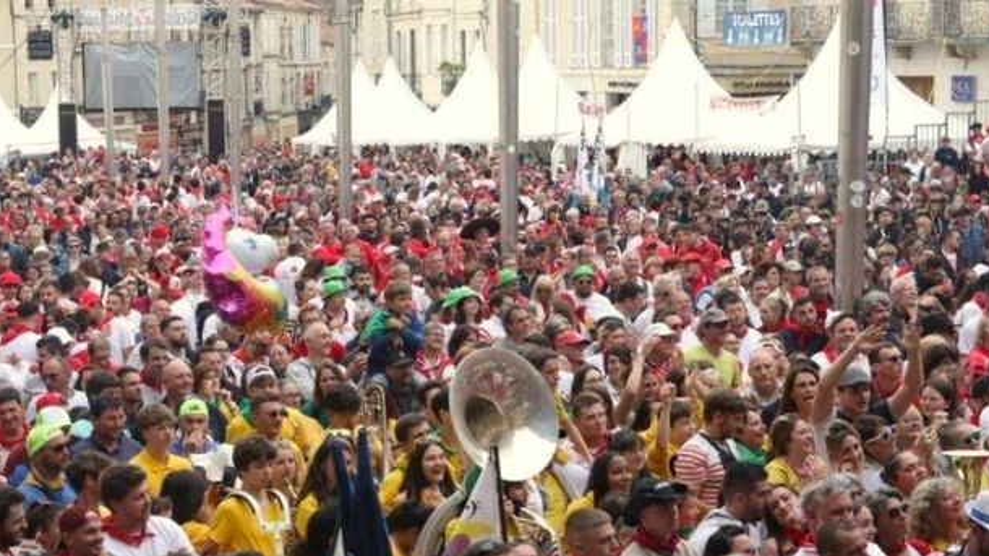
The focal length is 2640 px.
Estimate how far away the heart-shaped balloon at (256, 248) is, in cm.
1565.6
